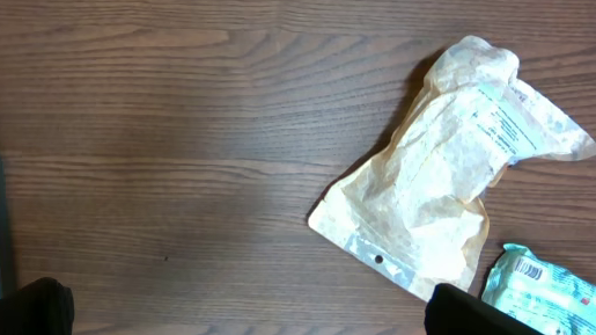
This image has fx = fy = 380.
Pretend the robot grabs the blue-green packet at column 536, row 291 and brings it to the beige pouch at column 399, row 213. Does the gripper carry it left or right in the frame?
left
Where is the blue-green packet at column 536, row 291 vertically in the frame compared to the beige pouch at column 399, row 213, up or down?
down
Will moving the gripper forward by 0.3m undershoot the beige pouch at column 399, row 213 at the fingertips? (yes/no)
No.
